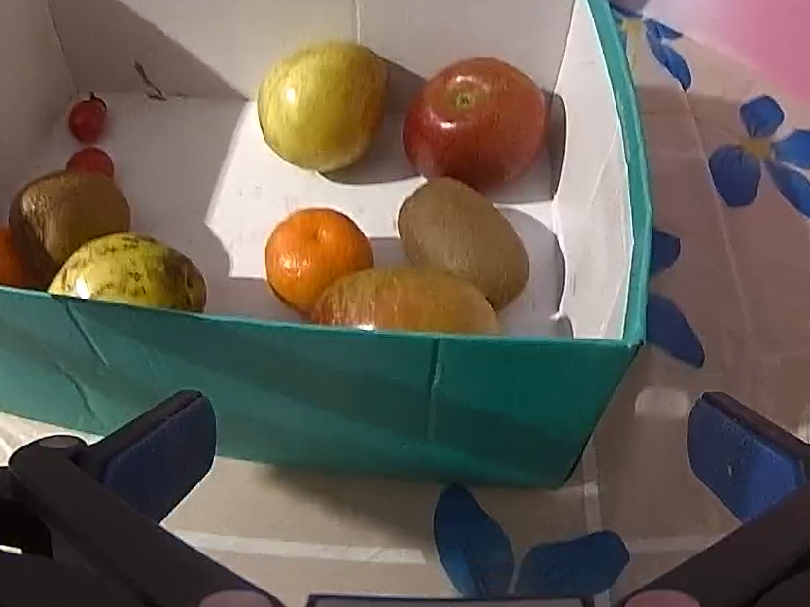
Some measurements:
**Camera's view: is leftward or rightward the way to push the speckled yellow fruit at 129,280 so it ends up touching the yellow apple at 321,105?**
Rightward.

**Sweeping a ruler's edge top-to-bottom across the picture, which object does it meet first, the red-yellow apple at 406,303 or the red apple at 475,123?**
The red apple.

**To approach the red-yellow apple at 406,303 from the side facing the speckled yellow fruit at 129,280, do I come in from the left or right, in the camera view?**
Left.

**If I put my fingers on the left side of the red apple at 475,123, from the camera's view, are they between the red apple at 475,123 and the yellow apple at 321,105?**
Yes.

